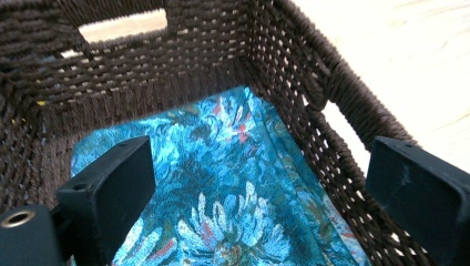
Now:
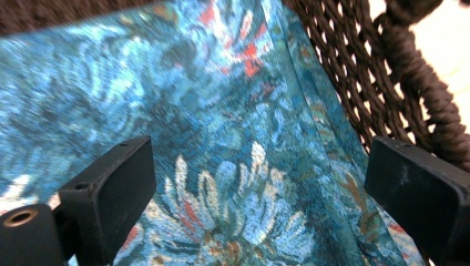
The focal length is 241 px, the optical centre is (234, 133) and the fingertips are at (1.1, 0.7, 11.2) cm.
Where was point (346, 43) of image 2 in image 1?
[298, 120]
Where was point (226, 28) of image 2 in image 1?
[228, 116]
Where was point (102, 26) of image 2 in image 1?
[158, 118]
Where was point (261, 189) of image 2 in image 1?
[253, 210]
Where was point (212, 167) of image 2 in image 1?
[221, 199]
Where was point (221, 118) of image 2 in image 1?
[226, 167]
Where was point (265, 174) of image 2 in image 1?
[255, 201]
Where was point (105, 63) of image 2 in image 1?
[158, 139]
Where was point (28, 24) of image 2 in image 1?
[111, 120]
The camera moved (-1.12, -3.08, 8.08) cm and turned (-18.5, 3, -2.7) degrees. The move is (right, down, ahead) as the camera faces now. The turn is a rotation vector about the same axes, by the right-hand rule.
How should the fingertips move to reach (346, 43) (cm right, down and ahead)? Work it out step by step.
In image 1: (298, 120)
Lens distortion: small
Corrected for the turn = (298, 120) rotated by (18.5, -3, 2.7) degrees = (291, 41)
Disparity in x = 291 - 346 = -55 px
Pixels from centre = 291 - 234 = 57 px
Depth = (focal length * move right - pixels from centre * move ahead) / disparity = (241 * (-1.12) - 57 * 8.08) / (-55) = (-269.92 - 460.56) / (-55) = -730.48 / (-55) = 13.3 cm
Right of the camera = (x - centre x) * depth / focal length = (346 - 234) * 13.3 / 241 = 6.2 cm
Down from the camera = (y - centre y) * depth / focal length = (43 - 133) * 13.3 / 241 = -5.0 cm
From the fingertips = (right, down, depth) - fingertips = (6.2, -5.0, 13.3) - (1.1, 0.7, 11.2) = (5.1, -5.7, 2.1) cm
Is that point where the fingertips would close? no
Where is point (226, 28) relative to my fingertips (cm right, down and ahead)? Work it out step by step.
In image 1: (228, 116)
Lens distortion: small
Corrected for the turn = (228, 116) rotated by (18.5, -3, 2.7) degrees = (217, 32)
Disparity in x = 217 - 226 = -9 px, too small to triangulate
Estimated depth: about 13.6 cm
Right of the camera = (x - centre x) * depth / focal length = (226 - 234) * 13.6 / 241 = -0.5 cm
Down from the camera = (y - centre y) * depth / focal length = (28 - 133) * 13.6 / 241 = -5.9 cm
From the fingertips = (right, down, depth) - fingertips = (-0.5, -5.9, 13.6) - (1.1, 0.7, 11.2) = (-1.6, -6.6, 2.4) cm
Is that point where the fingertips would close? no
